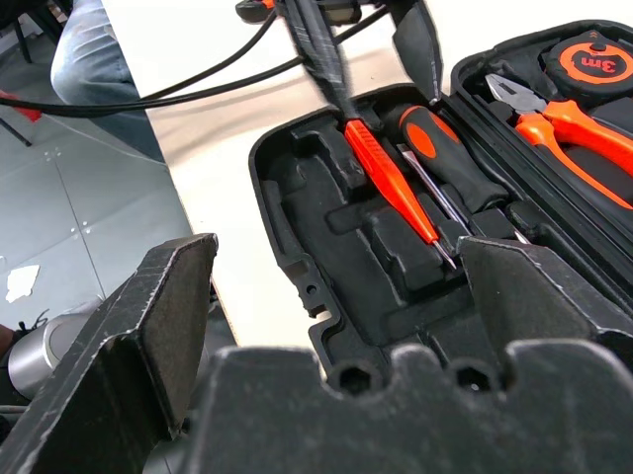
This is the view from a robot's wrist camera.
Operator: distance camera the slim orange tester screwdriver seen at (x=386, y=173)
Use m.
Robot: 0.230 m.
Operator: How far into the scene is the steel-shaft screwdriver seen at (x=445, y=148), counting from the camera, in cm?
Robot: 23.7 cm.
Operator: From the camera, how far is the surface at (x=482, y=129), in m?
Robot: 0.240 m.
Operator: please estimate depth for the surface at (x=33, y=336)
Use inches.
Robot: 14.1 in.
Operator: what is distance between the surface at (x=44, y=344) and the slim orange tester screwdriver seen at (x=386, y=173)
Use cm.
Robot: 32.9 cm.
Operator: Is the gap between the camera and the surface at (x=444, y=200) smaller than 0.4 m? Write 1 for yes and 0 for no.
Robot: 1
